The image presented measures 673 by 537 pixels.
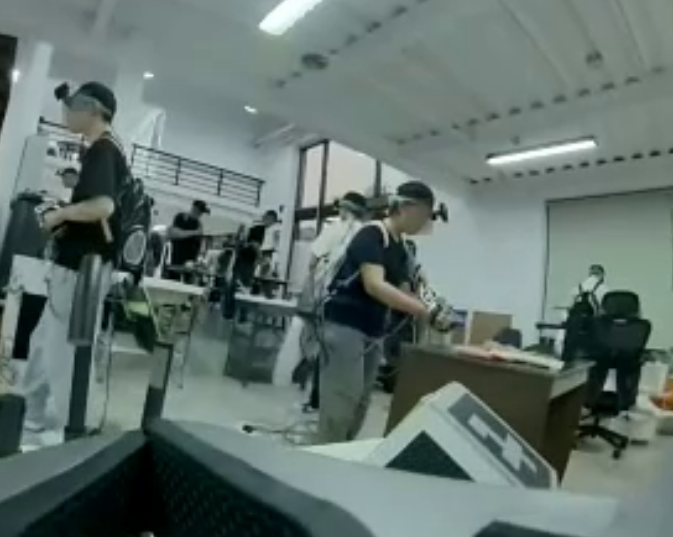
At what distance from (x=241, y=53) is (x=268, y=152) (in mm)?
2318

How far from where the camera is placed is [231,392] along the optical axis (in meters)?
2.954

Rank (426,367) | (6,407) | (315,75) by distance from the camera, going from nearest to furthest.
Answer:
(6,407) < (426,367) < (315,75)

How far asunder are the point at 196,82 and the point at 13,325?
2587 millimetres

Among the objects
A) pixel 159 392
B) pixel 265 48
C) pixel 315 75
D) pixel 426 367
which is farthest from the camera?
pixel 315 75

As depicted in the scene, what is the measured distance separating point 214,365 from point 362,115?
3.122m

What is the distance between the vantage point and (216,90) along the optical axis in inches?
122.94

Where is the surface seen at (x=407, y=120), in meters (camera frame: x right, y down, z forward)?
(0.866, -1.625, 4.328)

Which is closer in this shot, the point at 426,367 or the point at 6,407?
the point at 6,407

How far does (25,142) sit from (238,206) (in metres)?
2.889

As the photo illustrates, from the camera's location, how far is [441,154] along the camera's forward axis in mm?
5097

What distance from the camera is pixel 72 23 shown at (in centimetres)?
205.3

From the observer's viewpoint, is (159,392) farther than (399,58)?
No

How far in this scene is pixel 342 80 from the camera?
3.516 m

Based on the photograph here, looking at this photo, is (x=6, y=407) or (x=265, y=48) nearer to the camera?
(x=6, y=407)

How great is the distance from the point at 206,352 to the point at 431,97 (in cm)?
340.1

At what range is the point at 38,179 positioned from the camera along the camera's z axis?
330.6 centimetres

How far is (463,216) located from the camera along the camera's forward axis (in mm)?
6142

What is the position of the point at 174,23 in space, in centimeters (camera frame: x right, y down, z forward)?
(-113.4, -201.9, 247.8)

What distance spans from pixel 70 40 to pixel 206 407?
3110 mm

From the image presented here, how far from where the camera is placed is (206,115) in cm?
457.3

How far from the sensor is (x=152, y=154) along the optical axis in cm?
407.8

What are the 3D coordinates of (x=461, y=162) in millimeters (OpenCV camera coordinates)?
(1727, -1367, 5298)
